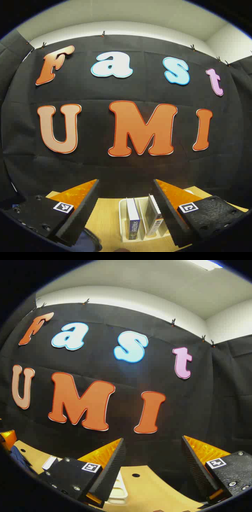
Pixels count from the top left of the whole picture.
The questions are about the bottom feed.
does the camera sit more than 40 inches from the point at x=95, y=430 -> no
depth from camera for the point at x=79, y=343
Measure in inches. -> 23.1 inches
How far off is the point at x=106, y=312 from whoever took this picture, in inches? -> 24.9 inches
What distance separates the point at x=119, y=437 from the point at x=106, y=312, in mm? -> 938 millimeters
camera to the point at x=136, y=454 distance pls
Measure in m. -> 0.636 meters
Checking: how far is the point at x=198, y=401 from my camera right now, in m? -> 0.737 meters
